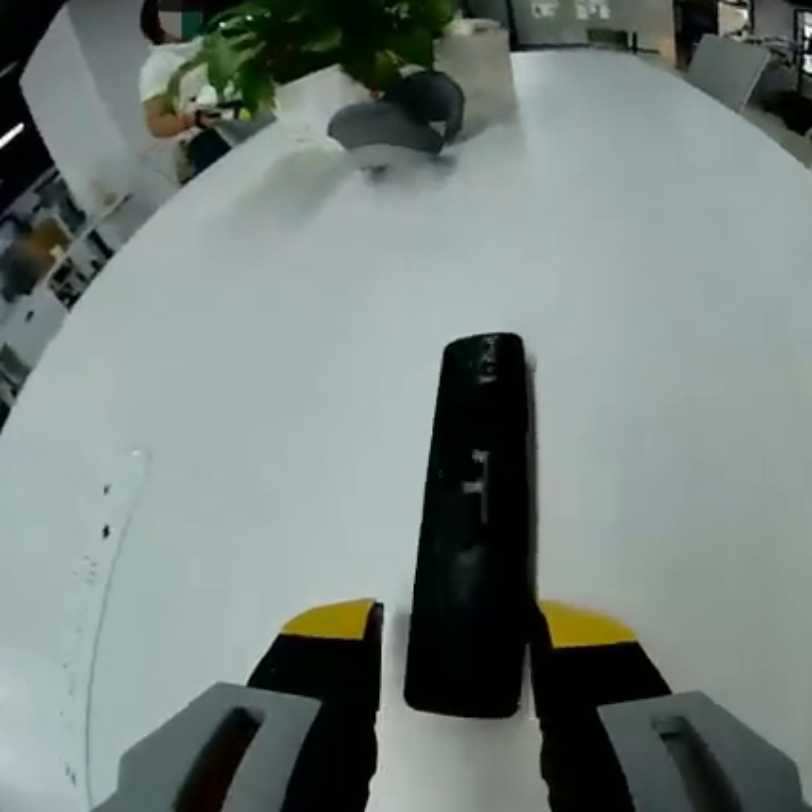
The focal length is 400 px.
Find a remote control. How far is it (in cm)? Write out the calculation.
Position in the image: (471, 522)
Edge pixels: (422, 518), (534, 530)
Size in pixels = √((534 - 422)² + (530 - 518)²) = 113 px
True size ≈ 4.3 cm
Depth = focal length · true size / size in pixels = 400 · 4.3 / 113 = 15.2 cm
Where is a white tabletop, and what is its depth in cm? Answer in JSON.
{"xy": [726, 391], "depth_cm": 17.3}
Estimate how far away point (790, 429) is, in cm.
15.3
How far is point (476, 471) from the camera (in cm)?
14.8
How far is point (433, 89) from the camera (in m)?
0.358
